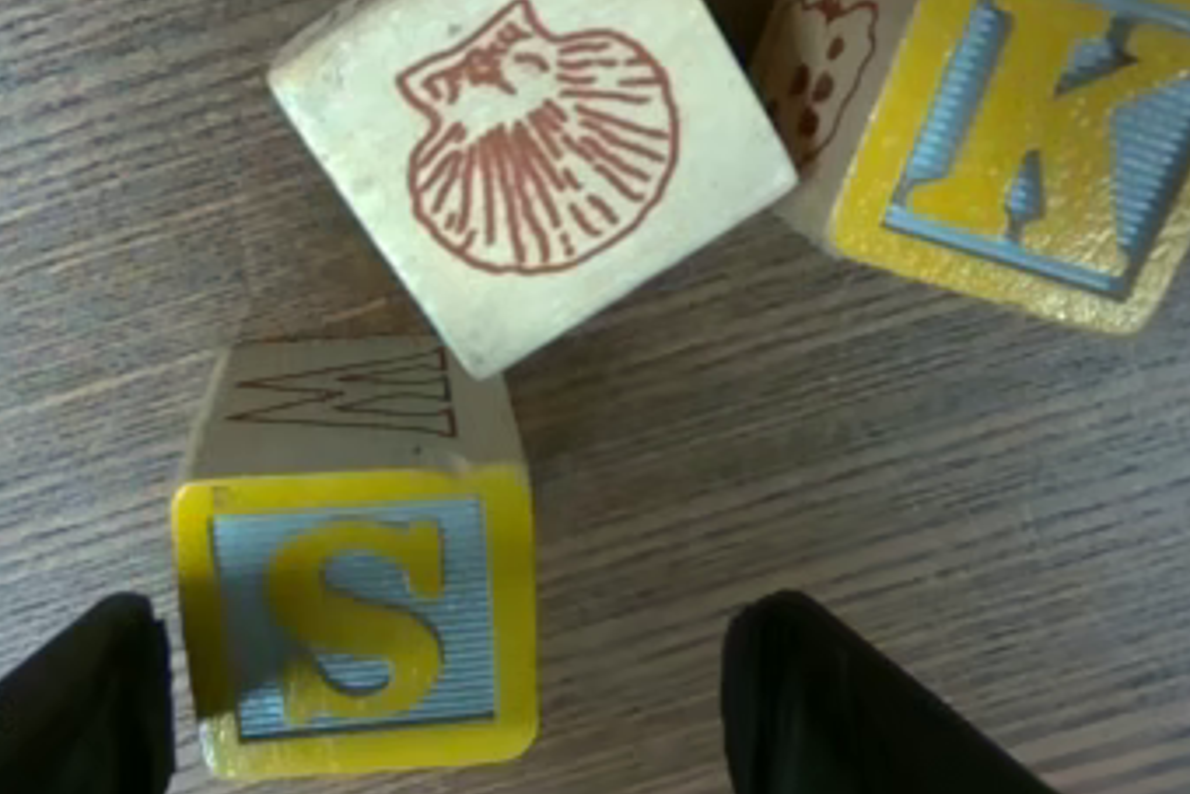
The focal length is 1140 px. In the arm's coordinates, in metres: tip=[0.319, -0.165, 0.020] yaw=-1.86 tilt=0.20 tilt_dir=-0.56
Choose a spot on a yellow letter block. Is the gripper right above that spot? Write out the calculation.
Yellow letter block: at (1013, 61)
Spot straight below the gripper: (458, 644)
Offset right in the picture ≈ 0.042 m
Offset up in the picture ≈ 0.049 m
Picture right, in the arm's axes = (cos(yaw), sin(yaw)) = (cos(-1.86), sin(-1.86)) = (-0.285, -0.958)
Picture up, in the arm's axes = (-sin(yaw), cos(yaw)) = (0.958, -0.285)
Move = offset right × picture right + offset up × picture up = 0.042 × (-0.285, -0.958) + 0.049 × (0.958, -0.285) = (0.035, -0.054) m
Target = tip + move = (0.319, -0.165) + (0.035, -0.054) = (0.354, -0.219) m
Length of the move = √(0.035² + (-0.054)²) = 0.064 m
Lined up (within 0.02 m)? 0.064 ≥ 0.02, so no
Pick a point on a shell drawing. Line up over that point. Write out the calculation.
Shell drawing: at (547, 106)
Spot straight below the gripper: (458, 644)
Offset right in the picture ≈ 0.006 m
Offset up in the picture ≈ 0.046 m
Picture right, in the arm's axes = (cos(yaw), sin(yaw)) = (cos(-1.86), sin(-1.86)) = (-0.285, -0.958)
Picture up, in the arm's axes = (-sin(yaw), cos(yaw)) = (0.958, -0.285)
Move = offset right × picture right + offset up × picture up = 0.006 × (-0.285, -0.958) + 0.046 × (0.958, -0.285) = (0.042, -0.019) m
Target = tip + move = (0.319, -0.165) + (0.042, -0.019) = (0.361, -0.184) m
Length of the move = √(0.042² + (-0.019)²) = 0.046 m
Already lined up (within 0.02 m)? 0.046 ≥ 0.02, so no
